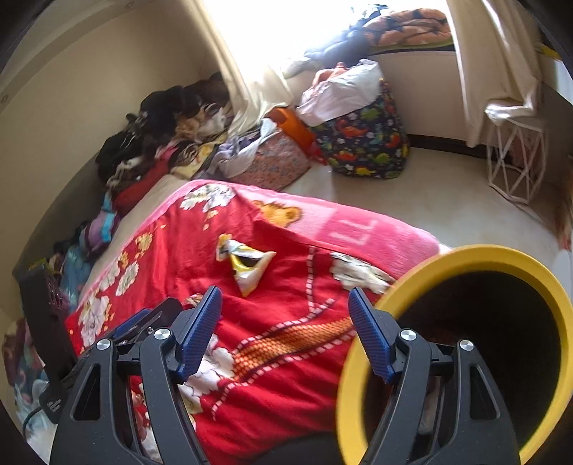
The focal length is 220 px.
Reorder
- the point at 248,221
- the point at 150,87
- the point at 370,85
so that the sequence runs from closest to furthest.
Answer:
the point at 248,221 < the point at 370,85 < the point at 150,87

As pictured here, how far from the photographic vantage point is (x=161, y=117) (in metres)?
1.337

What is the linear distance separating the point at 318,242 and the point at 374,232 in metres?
0.081

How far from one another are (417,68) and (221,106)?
1.443 m

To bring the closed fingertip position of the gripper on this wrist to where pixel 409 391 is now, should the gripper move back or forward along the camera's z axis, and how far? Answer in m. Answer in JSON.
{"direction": "back", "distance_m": 0.082}

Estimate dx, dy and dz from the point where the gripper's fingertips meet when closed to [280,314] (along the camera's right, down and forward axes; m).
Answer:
(-0.006, 0.056, 0.118)

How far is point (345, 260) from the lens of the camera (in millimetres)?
256

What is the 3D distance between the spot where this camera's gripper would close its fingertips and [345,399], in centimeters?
10.6

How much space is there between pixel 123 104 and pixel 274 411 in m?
2.677

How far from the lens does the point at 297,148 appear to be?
4.866ft

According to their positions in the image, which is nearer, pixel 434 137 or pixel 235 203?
pixel 235 203

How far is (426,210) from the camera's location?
2.821 feet

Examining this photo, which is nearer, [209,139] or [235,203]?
[235,203]

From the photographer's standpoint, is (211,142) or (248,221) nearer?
(248,221)

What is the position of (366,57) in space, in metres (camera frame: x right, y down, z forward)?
(0.463, -1.009, 0.878)

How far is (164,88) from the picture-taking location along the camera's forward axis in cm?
175.0

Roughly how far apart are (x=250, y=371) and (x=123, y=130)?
2.354 metres

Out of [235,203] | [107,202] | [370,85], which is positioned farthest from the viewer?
[107,202]

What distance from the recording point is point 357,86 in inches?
31.16

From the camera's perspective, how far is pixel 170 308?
6.02 inches

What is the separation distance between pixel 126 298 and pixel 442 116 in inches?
62.83

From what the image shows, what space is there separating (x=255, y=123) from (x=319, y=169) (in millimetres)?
579

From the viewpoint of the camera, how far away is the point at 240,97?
1.472 metres

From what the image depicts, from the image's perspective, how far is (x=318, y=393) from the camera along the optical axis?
7.09 inches

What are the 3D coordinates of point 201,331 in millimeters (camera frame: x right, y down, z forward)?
(-39, 45, 90)

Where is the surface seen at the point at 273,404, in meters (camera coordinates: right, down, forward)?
(-0.012, 0.171, 0.174)

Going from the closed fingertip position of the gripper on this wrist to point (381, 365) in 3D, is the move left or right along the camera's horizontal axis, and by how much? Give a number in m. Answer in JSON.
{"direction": "right", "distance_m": 0.037}
